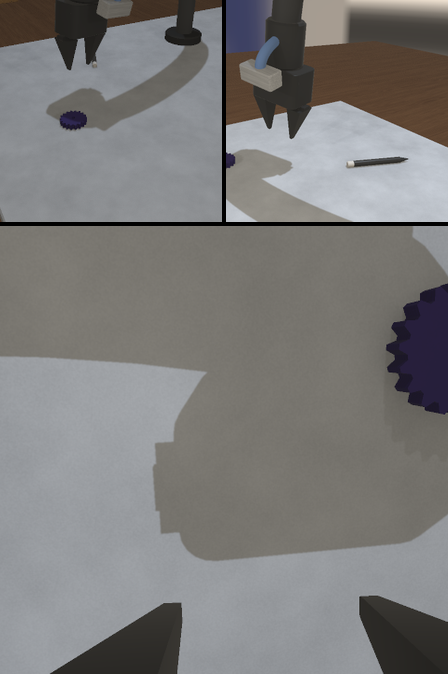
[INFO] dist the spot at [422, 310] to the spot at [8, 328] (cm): 13
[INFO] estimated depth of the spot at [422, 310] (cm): 14
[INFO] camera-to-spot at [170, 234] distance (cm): 14
